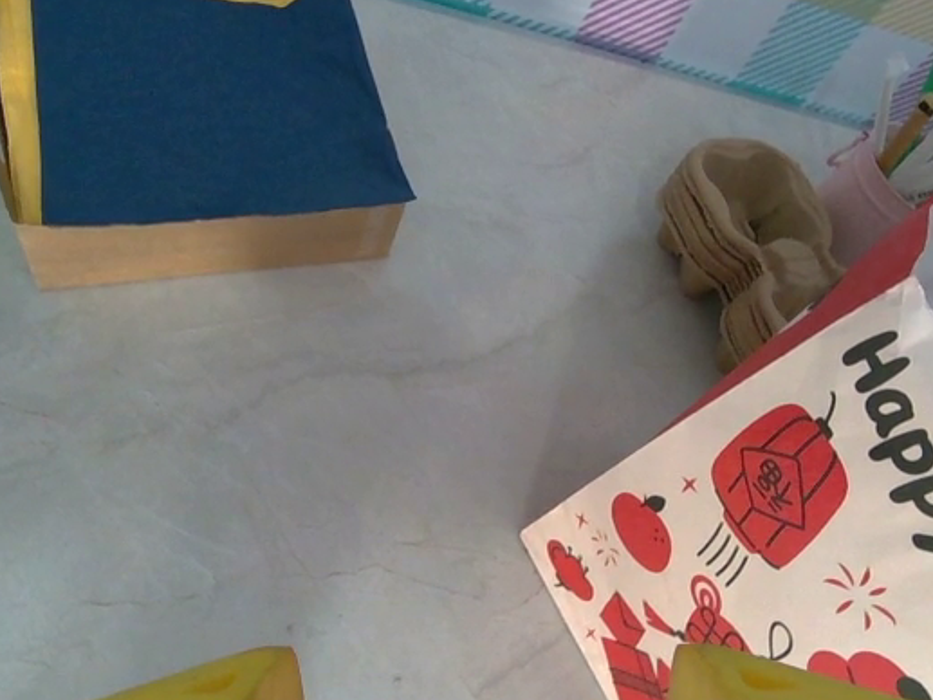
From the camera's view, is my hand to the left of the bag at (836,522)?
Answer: Yes
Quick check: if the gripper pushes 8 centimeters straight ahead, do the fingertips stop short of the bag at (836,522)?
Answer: Yes
